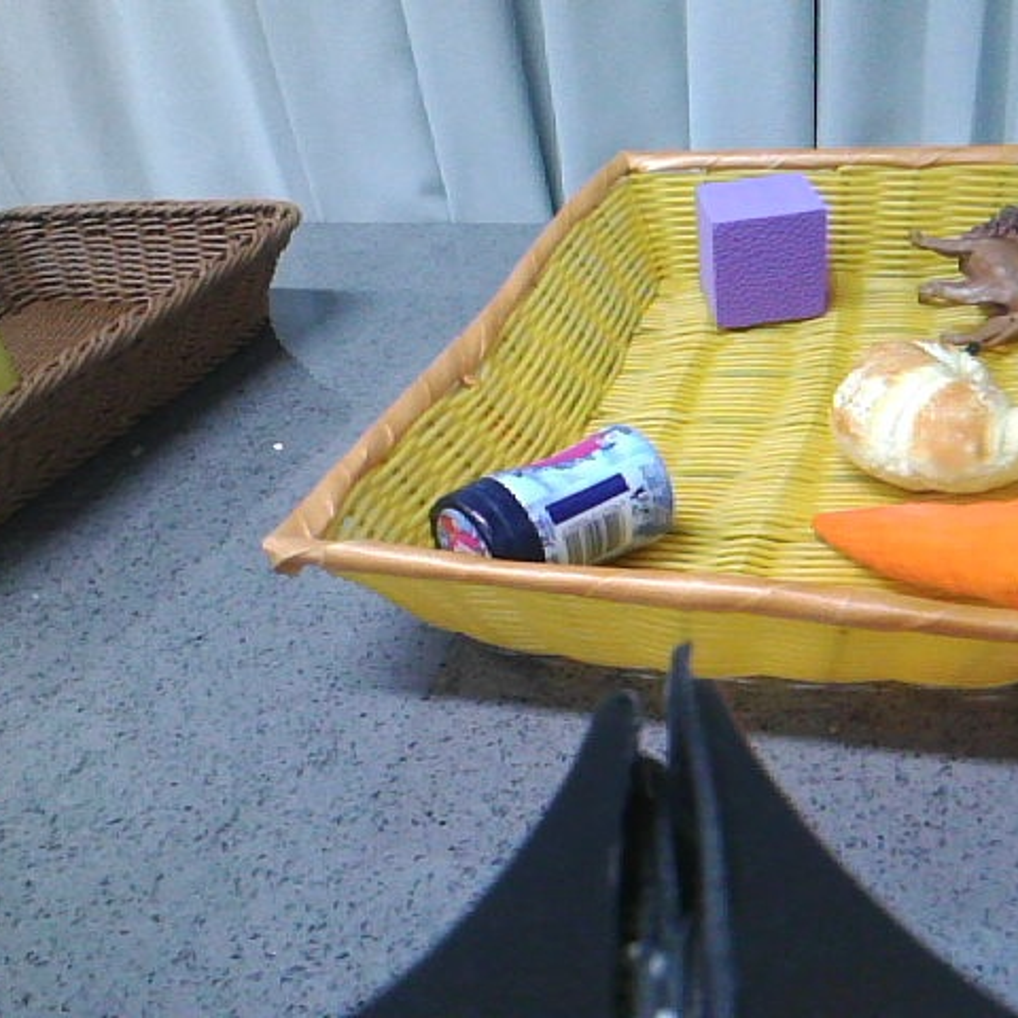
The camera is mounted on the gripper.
I need the width of the purple foam cube at (764, 223). (in inches) Answer: 2.5 inches.
Could you estimate how far the yellow basket at (594, 338) is from the camera? (in inches) Answer: 21.4 inches.
